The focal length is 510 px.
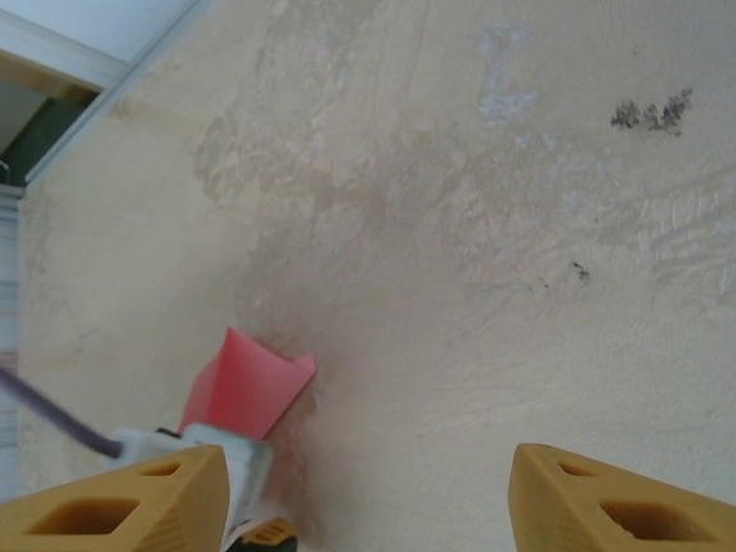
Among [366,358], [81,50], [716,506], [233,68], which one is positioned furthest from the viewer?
[81,50]

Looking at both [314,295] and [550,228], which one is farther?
[314,295]

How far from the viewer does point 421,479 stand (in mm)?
276

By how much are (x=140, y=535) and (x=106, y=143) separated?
23.86 inches

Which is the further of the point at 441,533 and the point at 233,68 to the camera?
the point at 233,68

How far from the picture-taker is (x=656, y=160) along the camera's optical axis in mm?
219

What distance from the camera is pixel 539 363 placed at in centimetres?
24.2

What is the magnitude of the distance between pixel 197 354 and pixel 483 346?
25.9 centimetres

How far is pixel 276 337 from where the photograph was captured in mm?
362

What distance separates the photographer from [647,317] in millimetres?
215

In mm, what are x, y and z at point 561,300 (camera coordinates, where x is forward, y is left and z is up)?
(239, -91, -12)

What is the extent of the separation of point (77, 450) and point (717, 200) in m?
0.614

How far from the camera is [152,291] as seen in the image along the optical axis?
0.477m

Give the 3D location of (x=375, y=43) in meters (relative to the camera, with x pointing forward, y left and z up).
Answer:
(0.329, -0.005, 0.150)

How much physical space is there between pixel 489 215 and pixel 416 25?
0.132 meters

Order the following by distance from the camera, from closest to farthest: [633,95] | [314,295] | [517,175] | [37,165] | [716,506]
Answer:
[716,506] → [633,95] → [517,175] → [314,295] → [37,165]

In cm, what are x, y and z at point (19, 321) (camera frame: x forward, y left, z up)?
(70.0, 48.7, -6.3)

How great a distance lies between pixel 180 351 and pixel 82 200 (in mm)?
287

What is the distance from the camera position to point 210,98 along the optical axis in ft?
1.458

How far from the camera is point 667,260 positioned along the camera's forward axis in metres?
0.213

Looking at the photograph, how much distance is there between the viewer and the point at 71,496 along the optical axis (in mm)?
71

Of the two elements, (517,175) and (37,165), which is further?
(37,165)

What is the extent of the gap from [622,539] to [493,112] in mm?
245
